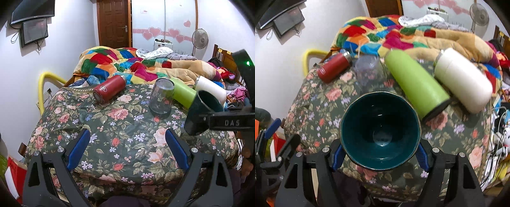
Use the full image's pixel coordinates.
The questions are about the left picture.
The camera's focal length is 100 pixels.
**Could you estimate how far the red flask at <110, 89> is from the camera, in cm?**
Close to 30.2 cm.

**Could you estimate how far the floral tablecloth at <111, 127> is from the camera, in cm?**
Close to 25.1 cm.

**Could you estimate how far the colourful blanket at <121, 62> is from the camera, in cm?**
Close to 85.3 cm.

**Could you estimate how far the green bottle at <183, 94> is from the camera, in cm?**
Close to 26.4 cm.

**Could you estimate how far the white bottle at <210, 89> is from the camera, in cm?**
Close to 24.7 cm.

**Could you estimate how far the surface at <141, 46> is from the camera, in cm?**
Close to 188.6 cm.

